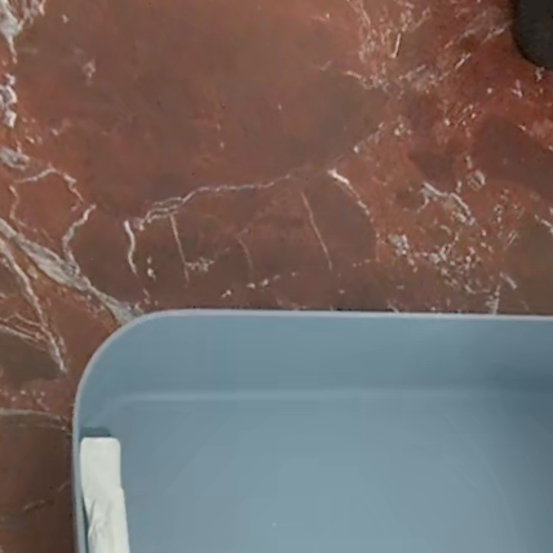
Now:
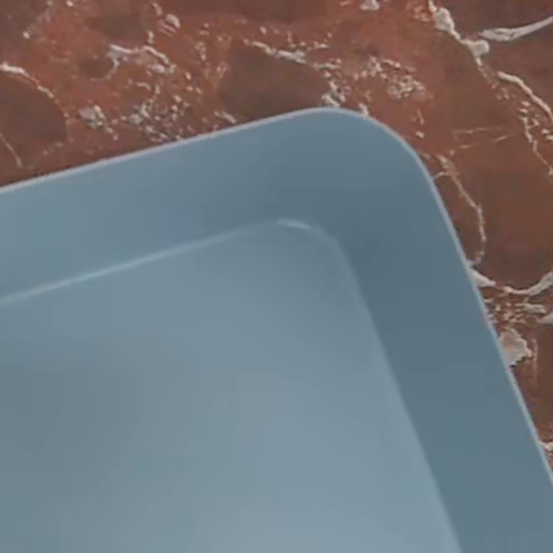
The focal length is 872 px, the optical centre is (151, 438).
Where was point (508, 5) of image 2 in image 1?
out of view
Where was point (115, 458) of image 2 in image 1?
out of view
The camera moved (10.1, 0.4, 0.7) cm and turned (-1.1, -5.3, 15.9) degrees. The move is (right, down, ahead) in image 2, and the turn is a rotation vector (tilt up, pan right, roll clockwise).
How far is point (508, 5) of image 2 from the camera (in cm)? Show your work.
In image 1: out of view, so can't triangulate
Estimated depth: about 28.7 cm
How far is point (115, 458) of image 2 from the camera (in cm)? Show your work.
In image 1: out of view, so can't triangulate
Estimated depth: about 23.1 cm
